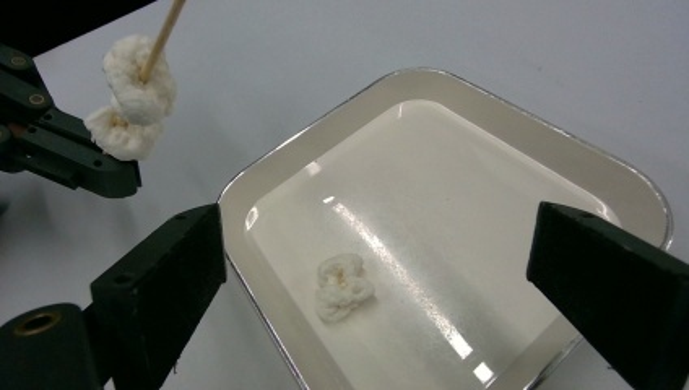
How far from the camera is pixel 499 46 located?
22.9 cm

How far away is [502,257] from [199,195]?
0.542 ft

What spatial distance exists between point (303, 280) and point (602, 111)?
17.3cm

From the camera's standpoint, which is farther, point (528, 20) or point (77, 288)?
point (528, 20)

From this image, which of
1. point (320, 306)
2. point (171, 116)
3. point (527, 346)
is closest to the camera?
point (527, 346)

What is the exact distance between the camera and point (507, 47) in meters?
0.226

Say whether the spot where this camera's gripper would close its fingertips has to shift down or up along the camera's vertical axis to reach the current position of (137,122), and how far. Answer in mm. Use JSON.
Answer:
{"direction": "up", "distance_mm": 31}

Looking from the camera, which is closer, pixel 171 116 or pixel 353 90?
pixel 353 90

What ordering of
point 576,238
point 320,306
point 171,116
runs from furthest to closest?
point 171,116, point 320,306, point 576,238

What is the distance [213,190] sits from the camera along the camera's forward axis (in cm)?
20.7

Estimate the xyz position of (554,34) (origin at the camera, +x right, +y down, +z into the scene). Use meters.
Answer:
(0.135, -0.102, 0.224)

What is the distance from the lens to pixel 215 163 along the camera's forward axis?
22.1cm

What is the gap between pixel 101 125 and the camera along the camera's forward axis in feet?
0.402

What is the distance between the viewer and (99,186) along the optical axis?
0.480ft

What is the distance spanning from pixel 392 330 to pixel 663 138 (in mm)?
155

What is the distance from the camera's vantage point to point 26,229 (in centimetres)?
22.1

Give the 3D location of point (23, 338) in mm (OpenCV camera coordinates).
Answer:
(-45, 20, 49)

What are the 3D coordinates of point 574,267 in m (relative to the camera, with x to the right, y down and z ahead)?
(0.051, 0.016, 0.077)

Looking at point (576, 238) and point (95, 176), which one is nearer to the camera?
point (576, 238)

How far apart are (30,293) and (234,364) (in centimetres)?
13.4

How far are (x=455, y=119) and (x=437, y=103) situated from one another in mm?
16

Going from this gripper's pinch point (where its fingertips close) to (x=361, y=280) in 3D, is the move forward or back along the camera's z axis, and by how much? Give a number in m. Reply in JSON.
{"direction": "forward", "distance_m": 0.030}

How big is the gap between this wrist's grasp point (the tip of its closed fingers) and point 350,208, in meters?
0.065

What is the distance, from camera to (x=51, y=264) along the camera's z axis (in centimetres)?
20.0

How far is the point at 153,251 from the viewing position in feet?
0.216

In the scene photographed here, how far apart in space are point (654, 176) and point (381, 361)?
0.144 meters

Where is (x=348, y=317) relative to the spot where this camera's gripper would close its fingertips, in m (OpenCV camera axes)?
(-0.007, 0.044, 0.032)
